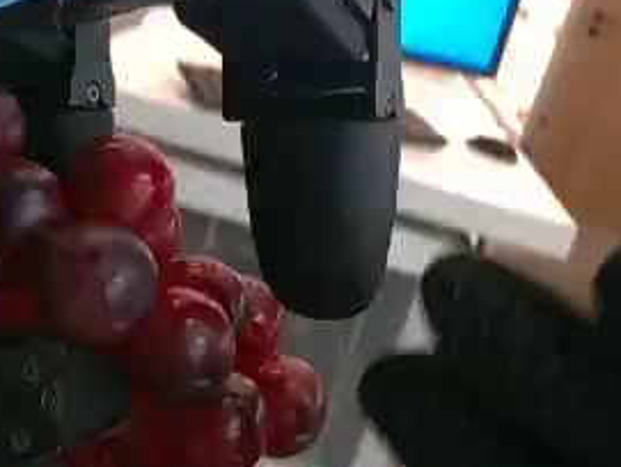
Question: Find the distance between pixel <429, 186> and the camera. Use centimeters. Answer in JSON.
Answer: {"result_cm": 120.0}

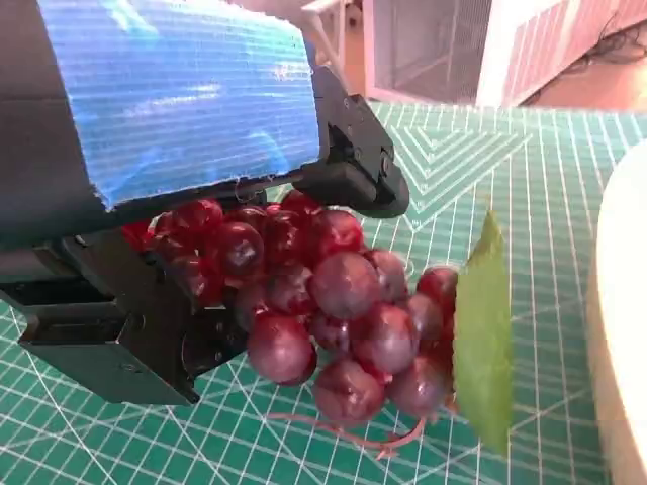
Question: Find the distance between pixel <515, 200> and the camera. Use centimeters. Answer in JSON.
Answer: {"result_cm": 23.4}

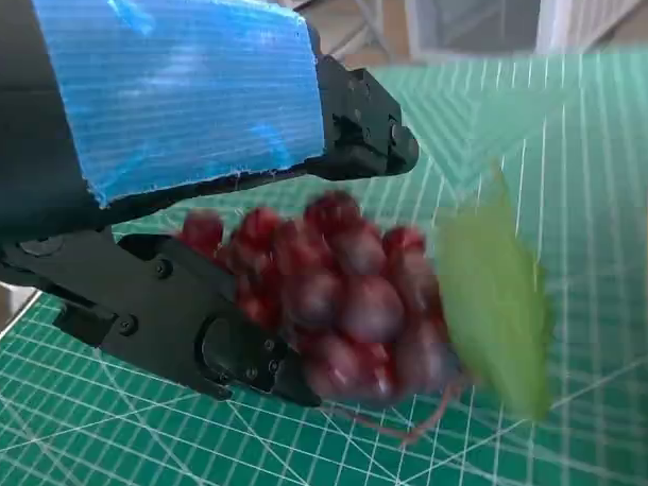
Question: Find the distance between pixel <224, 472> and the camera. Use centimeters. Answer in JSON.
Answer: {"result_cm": 15.0}

